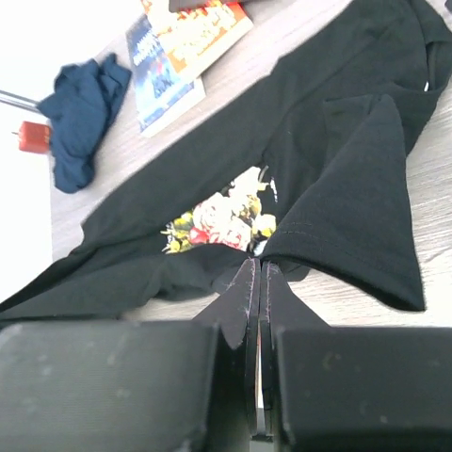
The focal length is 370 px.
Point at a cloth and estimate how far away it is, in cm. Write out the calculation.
Position in the image: (82, 108)
Edges: (40, 103), (106, 129)
Span in the image = sqrt((106 - 40)^2 + (129 - 103)^2) = 71 px
Physical span ≈ 13.7 cm
Depth = focal length * physical span / span in the image = 370 * 13.7 / 71 = 71.4 cm
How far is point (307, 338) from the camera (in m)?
0.034
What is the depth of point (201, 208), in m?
0.546
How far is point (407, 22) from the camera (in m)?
0.367
